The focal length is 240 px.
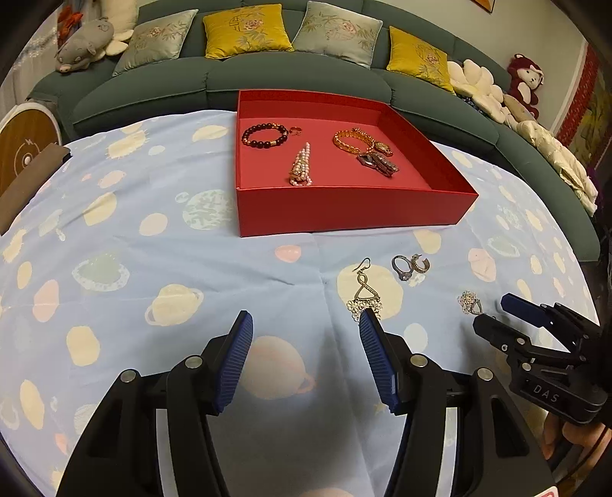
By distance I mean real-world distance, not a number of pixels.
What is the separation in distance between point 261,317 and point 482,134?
129.6cm

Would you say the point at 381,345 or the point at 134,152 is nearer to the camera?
the point at 381,345

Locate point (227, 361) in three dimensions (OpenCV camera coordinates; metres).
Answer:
(-0.030, 0.039, 0.079)

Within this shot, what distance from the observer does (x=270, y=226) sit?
7.00 inches

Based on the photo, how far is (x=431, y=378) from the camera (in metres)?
0.065

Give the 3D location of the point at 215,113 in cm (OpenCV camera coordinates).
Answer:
(-15.0, -23.4, 31.4)

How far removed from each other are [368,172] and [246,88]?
2.264ft

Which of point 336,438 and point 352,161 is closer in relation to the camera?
point 336,438

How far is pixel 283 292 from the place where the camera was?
164 millimetres

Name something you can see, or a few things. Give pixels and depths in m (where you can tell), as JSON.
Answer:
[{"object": "gold chain bracelet", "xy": [353, 141]}, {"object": "worktop", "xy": [114, 244], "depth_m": 0.161}, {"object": "pearl strand", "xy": [301, 164]}, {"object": "long drop earring", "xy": [363, 294], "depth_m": 0.172}, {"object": "dark bead bracelet", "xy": [264, 135]}]

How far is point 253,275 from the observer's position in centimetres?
16.7

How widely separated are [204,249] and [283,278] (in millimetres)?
68

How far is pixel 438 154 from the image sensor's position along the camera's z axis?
0.808ft

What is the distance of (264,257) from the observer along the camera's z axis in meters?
0.175

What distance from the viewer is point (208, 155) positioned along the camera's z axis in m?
0.244

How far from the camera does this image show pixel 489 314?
176mm

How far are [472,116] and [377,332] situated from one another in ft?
4.176
